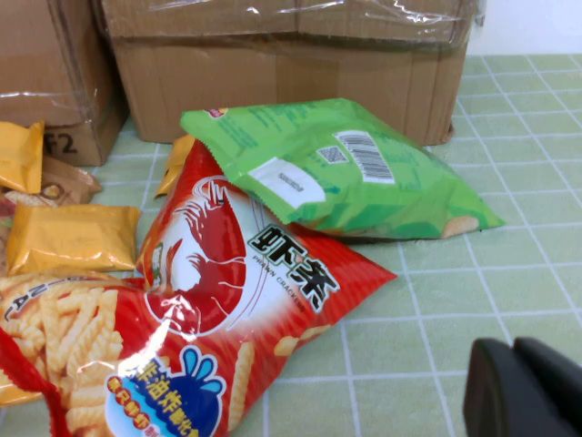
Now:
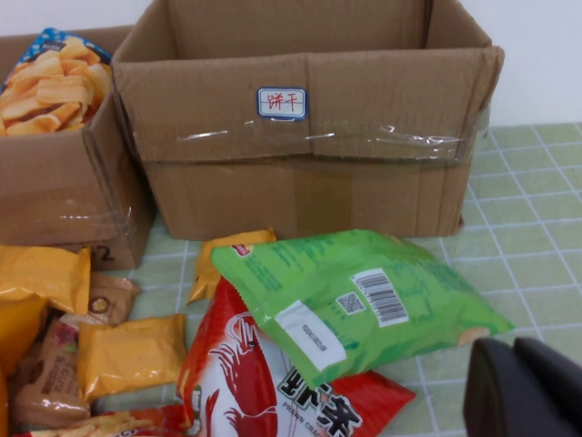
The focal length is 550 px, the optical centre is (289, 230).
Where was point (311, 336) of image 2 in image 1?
[287, 181]
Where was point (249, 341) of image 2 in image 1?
[218, 200]
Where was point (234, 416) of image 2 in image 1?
[197, 260]
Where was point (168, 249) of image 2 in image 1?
[138, 150]
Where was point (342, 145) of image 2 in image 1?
[329, 21]
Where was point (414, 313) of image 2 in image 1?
[400, 179]
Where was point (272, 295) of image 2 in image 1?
[246, 152]
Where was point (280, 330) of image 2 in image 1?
[253, 181]
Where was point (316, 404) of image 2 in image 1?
[289, 263]
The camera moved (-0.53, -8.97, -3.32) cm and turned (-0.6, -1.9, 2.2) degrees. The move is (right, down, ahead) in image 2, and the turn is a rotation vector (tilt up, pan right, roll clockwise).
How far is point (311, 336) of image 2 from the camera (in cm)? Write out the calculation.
Same point in image 1: (287, 181)
Lens distortion: small
Without the rotation = (287, 181) rotated by (0.6, 1.9, -2.2) degrees = (303, 175)
Shift in y = 175 − 336 = -161 px
Pixels from centre = 175 − 230 = -55 px
Depth = (focal length × move down − pixels from centre × move ahead) / shift = (550 × (-8.97) − (-55) × (-3.32)) / (-161) = (-4933.5 − 182.6) / (-161) = -5116.1 / (-161) = 31.8 cm
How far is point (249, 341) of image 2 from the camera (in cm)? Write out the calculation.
Same point in image 1: (218, 200)
Lens distortion: small
Without the rotation = (218, 200) rotated by (0.6, 1.9, -2.2) degrees = (235, 197)
Shift in y = 197 − 341 = -144 px
Pixels from centre = 197 − 230 = -33 px
Depth = (focal length × move down − pixels from centre × move ahead) / shift = (550 × (-8.97) − (-33) × (-3.32)) / (-144) = (-4933.5 − 109.56) / (-144) = -5043.06 / (-144) = 35.0 cm
